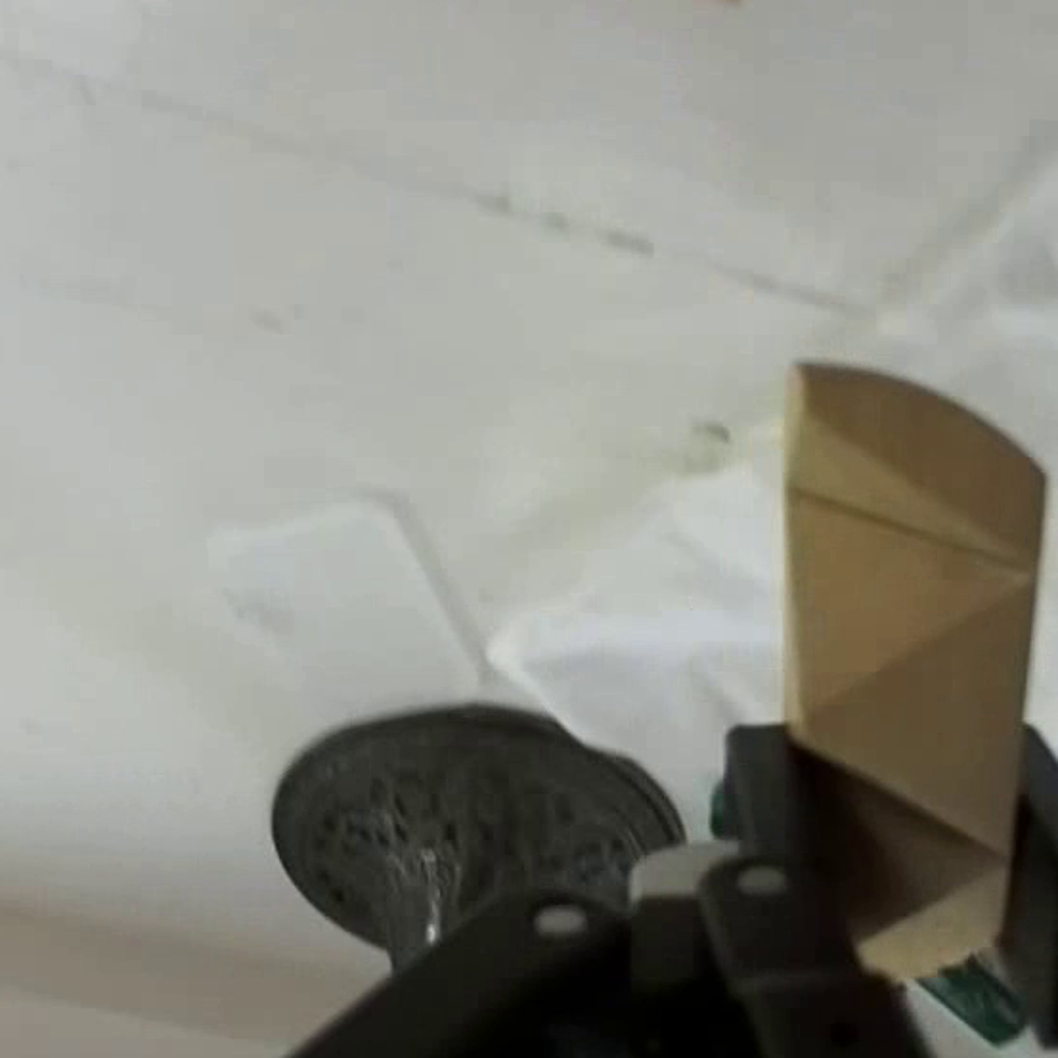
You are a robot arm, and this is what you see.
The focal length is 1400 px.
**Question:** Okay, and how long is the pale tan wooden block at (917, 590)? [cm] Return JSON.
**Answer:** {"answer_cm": 6.5}

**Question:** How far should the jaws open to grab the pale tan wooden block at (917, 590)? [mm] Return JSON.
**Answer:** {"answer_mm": 26}

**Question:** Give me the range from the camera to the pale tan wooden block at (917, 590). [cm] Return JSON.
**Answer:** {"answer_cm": 14.7}

